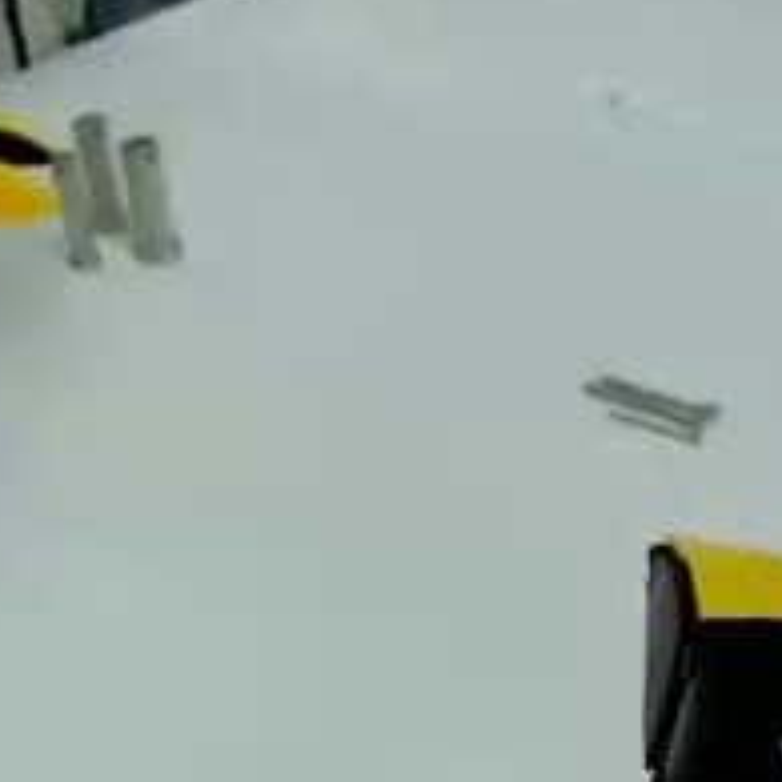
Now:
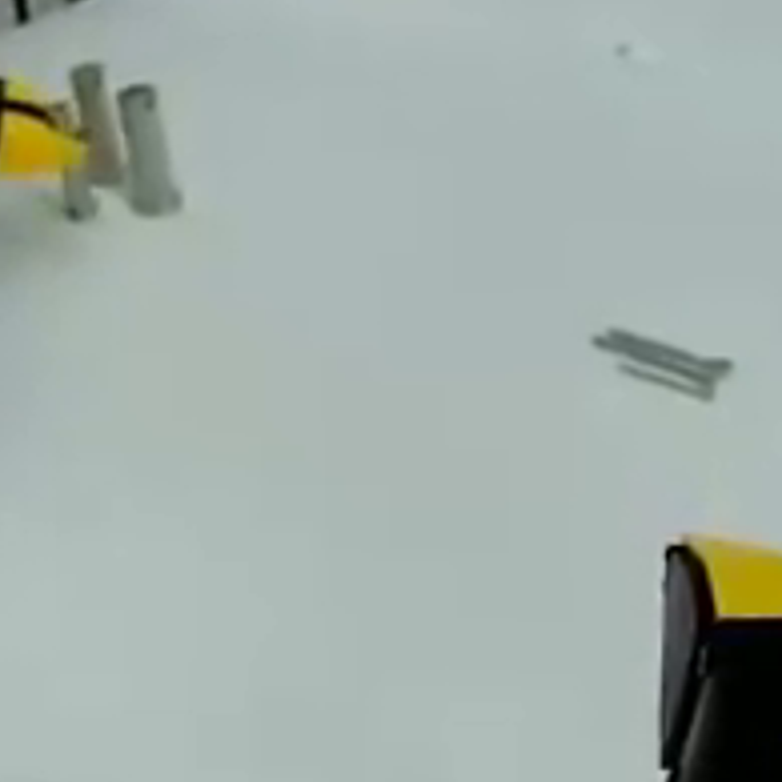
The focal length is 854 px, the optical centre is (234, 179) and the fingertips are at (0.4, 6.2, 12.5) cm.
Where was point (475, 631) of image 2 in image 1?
[467, 668]
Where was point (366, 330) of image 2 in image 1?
[363, 378]
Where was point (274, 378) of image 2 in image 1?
[272, 424]
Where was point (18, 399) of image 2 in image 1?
[20, 440]
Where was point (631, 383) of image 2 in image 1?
[622, 429]
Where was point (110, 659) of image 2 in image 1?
[109, 694]
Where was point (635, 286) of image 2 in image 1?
[626, 332]
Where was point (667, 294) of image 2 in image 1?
[658, 340]
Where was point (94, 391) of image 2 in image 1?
[95, 434]
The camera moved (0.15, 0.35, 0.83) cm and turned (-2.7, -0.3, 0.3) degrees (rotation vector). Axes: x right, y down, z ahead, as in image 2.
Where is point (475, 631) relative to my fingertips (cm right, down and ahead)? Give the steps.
Match in image 1: (467, 668)
Lens distortion: too large to triangulate
Depth: about 21.2 cm
Right of the camera: about 6.8 cm
Down from the camera: about 12.9 cm
Offset = (right, down, depth) - fingertips = (6.8, 12.9, 21.2) - (0.4, 6.2, 12.5) = (6.4, 6.7, 8.7) cm
Between the fingers? no
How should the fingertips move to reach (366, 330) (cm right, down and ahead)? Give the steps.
Match in image 1: (363, 378)
Lens distortion: small
Without the rotation = (363, 378) rotated by (2.7, 0.3, -0.3) degrees = (367, 335)
Disparity in y = 335 - 330 = 5 px, too small to triangulate
Depth: about 33.6 cm
Right of the camera: about 5.3 cm
Down from the camera: about 6.1 cm
Offset = (right, down, depth) - fingertips = (5.3, 6.1, 33.6) - (0.4, 6.2, 12.5) = (4.9, -0.1, 21.1) cm
Between the fingers? no
